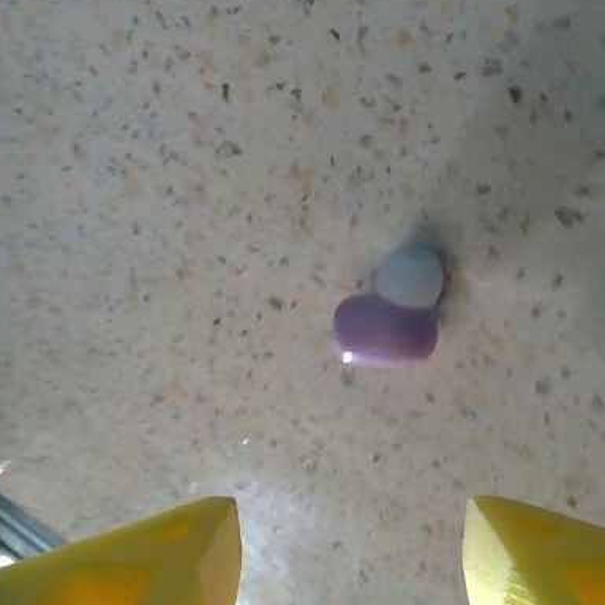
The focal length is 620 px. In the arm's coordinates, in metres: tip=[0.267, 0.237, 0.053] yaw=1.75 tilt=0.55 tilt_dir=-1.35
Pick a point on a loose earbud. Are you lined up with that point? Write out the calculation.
Loose earbud: pixel (387, 330)
Where the gripper would land: (462, 381)
Gap right in the picture ≈ -0.010 m
Gap up in the picture ≈ 0.015 m
Picture right, in the arm's axes = (cos(yaw), sin(yaw)) = (cos(1.75), sin(1.75)) = (-0.178, 0.984)
Picture up, in the arm's axes = (-sin(yaw), cos(yaw)) = (-0.984, -0.178)
Move = gap right × picture right + gap up × picture up = -0.010 × (-0.178, 0.984) + 0.015 × (-0.984, -0.178) = (-0.013, -0.013) m
Goal = tip + move = (0.267, 0.237) + (-0.013, -0.013) = (0.254, 0.224) m
Length of the move = √((-0.013)² + (-0.013)²) = 0.018 m
Lined up (within 0.02 m)? 0.018 < 0.02, so yes
